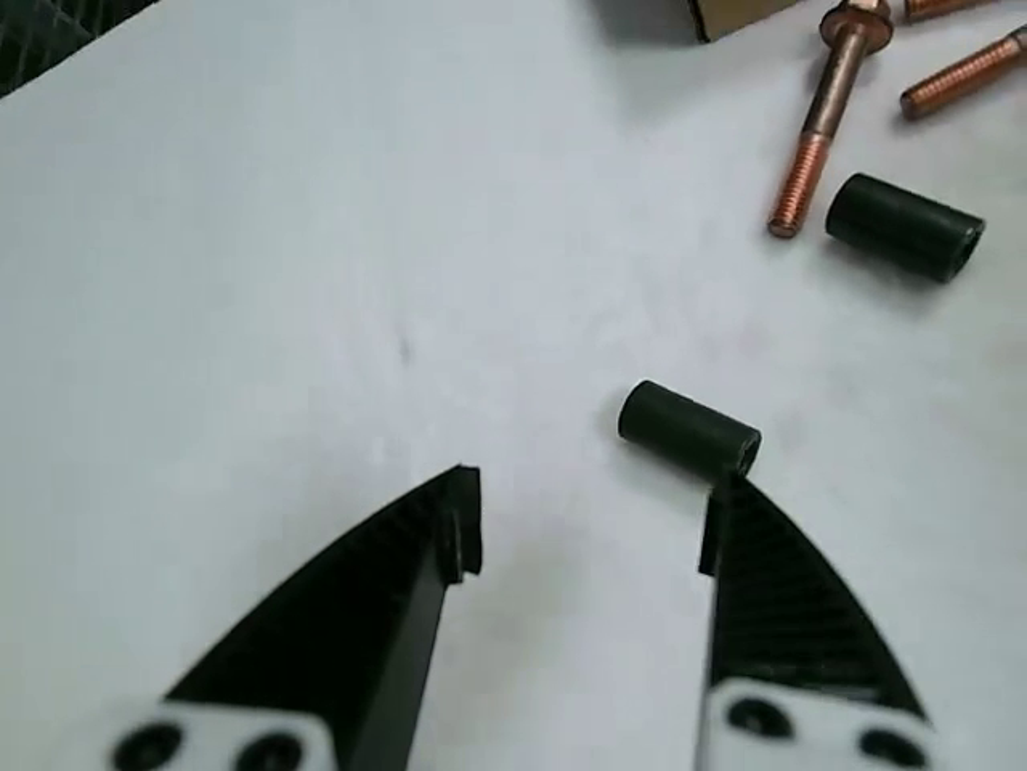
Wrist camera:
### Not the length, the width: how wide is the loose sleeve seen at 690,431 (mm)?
17

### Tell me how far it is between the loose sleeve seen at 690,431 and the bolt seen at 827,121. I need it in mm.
101

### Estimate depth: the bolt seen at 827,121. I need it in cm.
20.7

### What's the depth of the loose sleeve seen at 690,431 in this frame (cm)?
18.3

